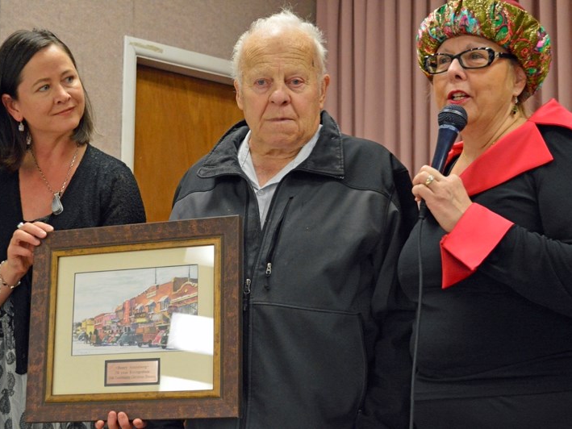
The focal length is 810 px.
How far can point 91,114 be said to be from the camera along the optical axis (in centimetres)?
244

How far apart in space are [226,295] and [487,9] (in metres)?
0.87

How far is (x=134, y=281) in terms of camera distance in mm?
1875

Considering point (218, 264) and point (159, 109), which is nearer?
point (218, 264)

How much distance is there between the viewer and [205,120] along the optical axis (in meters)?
4.70

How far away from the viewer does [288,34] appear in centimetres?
201

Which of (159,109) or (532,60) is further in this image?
(159,109)

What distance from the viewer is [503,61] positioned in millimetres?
1832

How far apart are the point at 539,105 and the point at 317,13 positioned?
5.73 ft

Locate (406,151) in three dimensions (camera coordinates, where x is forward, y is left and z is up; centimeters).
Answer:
(443, -66, 35)

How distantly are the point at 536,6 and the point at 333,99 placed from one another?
140 centimetres

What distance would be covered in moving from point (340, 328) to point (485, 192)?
0.44 metres

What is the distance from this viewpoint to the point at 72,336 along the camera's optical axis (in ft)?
6.29

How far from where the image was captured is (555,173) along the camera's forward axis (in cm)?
164

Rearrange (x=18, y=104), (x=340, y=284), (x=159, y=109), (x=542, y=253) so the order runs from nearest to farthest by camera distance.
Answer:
1. (x=542, y=253)
2. (x=340, y=284)
3. (x=18, y=104)
4. (x=159, y=109)

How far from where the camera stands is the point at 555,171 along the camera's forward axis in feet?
5.40

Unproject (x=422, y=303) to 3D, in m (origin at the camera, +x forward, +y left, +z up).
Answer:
(1.79, -0.30, -0.20)

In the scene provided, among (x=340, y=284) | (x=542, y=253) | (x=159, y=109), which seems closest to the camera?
(x=542, y=253)

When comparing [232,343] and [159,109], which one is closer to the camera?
[232,343]

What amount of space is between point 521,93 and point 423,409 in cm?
76

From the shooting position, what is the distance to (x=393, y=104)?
179 inches

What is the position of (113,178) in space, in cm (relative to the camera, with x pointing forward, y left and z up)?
(227, 49, 10)

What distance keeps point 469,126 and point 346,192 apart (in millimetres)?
324
